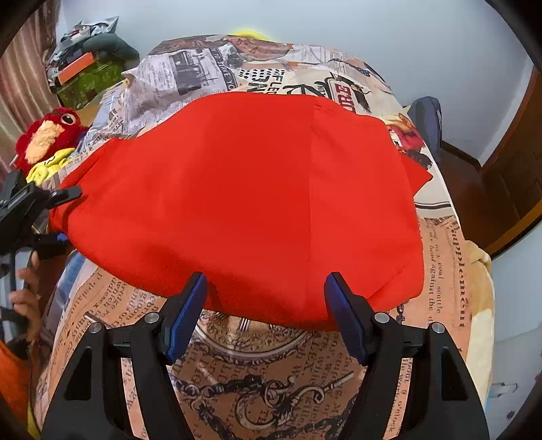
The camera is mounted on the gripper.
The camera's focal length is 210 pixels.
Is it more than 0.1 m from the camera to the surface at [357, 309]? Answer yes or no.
No
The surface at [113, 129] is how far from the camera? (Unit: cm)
36.2 cm
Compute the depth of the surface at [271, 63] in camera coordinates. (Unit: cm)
41.6 cm
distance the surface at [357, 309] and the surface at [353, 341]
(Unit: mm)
15 mm
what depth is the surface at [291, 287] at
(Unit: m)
0.131 m
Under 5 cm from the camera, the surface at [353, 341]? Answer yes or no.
No
